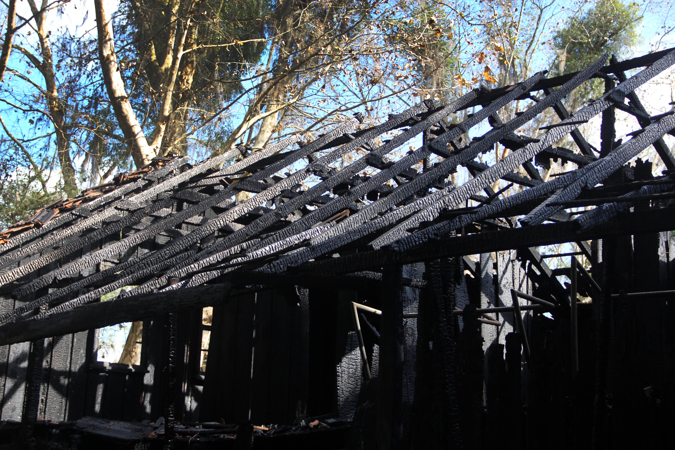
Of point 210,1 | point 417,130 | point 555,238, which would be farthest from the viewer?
point 210,1

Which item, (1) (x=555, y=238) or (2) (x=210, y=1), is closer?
(1) (x=555, y=238)

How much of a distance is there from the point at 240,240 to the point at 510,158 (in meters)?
2.87

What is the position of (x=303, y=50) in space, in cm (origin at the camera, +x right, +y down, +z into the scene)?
(-101, -526, 1928)

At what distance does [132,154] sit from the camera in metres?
17.6

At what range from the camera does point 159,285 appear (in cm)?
578

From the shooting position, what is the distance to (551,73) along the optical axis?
29797 mm

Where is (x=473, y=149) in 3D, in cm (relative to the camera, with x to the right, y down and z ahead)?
(149, -83, 705)

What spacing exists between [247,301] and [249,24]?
13476 mm

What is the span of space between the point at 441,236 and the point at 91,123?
62.1 ft

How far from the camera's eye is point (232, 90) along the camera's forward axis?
2223cm

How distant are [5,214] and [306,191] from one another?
1482cm

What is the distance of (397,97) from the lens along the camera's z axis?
69.7 ft

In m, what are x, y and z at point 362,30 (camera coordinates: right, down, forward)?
(0.78, -6.21, 20.50)

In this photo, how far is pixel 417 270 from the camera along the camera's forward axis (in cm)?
879

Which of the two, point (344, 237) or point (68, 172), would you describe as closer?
point (344, 237)

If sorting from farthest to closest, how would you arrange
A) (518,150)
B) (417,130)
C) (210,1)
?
(210,1) > (417,130) > (518,150)

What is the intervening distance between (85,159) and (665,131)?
20.0 metres

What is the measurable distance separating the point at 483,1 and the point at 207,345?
54.3 ft

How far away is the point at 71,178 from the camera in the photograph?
813 inches

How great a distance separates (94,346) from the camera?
31.8ft

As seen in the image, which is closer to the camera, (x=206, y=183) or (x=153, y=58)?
(x=206, y=183)

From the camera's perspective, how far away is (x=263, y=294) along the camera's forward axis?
31.9ft
